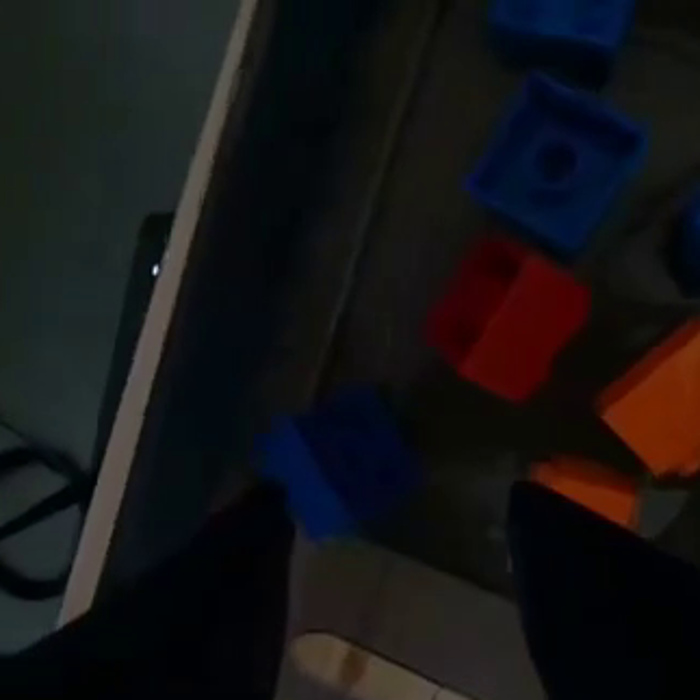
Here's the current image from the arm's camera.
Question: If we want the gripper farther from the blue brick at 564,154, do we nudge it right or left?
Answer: left

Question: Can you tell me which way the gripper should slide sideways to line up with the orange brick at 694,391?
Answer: right

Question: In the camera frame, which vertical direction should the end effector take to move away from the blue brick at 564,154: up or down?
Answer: down

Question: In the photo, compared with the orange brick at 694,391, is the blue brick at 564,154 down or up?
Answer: up

